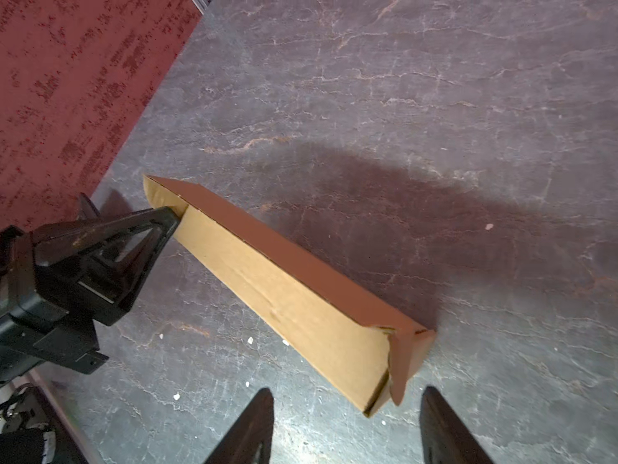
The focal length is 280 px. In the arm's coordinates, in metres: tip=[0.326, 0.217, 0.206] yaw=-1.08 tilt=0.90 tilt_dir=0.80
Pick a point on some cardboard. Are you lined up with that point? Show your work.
Cardboard: at (362, 344)
Spot straight below the gripper: (377, 391)
Error right in the image ≈ -0.005 m
Error up in the image ≈ 0.021 m
Image right, in the arm's axes = (cos(yaw), sin(yaw)) = (cos(-1.08), sin(-1.08)) = (0.471, -0.882)
Image up, in the arm's axes = (-sin(yaw), cos(yaw)) = (0.882, 0.471)
Move = error right * image right + error up * image up = -0.005 * (0.471, -0.882) + 0.021 * (0.882, 0.471) = (0.016, 0.014) m
Goal = tip + move = (0.326, 0.217) + (0.016, 0.014) = (0.342, 0.231) m
Distance to move = sqrt(0.016^2 + 0.014^2) = 0.021 m
Lined up (within 0.02 m)? 0.021 >= 0.02, so no
